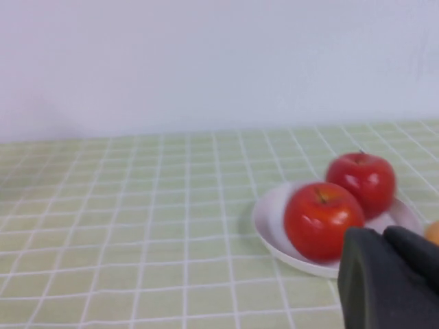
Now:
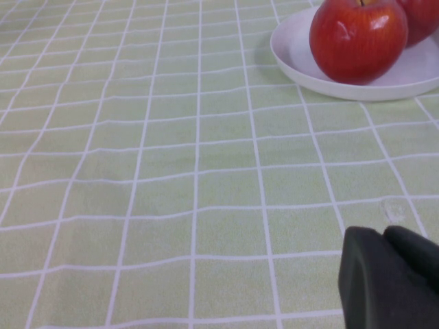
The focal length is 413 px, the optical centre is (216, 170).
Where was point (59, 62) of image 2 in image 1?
[60, 224]
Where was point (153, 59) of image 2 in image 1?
[146, 224]
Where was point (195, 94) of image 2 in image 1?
[183, 263]
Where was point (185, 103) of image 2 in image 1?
[174, 272]
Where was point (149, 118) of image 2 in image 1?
[141, 288]
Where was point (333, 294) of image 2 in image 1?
out of view
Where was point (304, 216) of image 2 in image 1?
out of view
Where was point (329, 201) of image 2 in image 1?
out of view
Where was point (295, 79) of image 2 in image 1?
[271, 253]
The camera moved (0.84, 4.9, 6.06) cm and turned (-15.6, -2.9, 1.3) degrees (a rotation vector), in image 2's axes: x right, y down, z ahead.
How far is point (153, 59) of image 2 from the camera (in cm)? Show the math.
In image 1: (146, 224)
Lens distortion: small
With the camera's turn undone = (146, 224) rotated by (15.6, 2.9, -1.3) degrees = (167, 112)
Shift in y = 112 − 59 = 53 px
Pixels from centre = 112 − 170 = -58 px
Depth = (focal length × move down − pixels from centre × move ahead) / shift = (413 × 4.9 − (-58) × 6.06) / 53 = (2023.7 − (-351.48)) / 53 = 2375.18 / 53 = 44.8 cm
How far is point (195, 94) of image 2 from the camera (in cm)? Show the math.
In image 1: (183, 263)
Lens distortion: small
With the camera's turn undone = (183, 263) rotated by (15.6, 2.9, -1.3) degrees = (205, 149)
Shift in y = 149 − 94 = 55 px
Pixels from centre = 149 − 170 = -21 px
Depth = (focal length × move down − pixels from centre × move ahead) / shift = (413 × 4.9 − (-21) × 6.06) / 55 = (2023.7 − (-127.26)) / 55 = 2150.96 / 55 = 39.1 cm
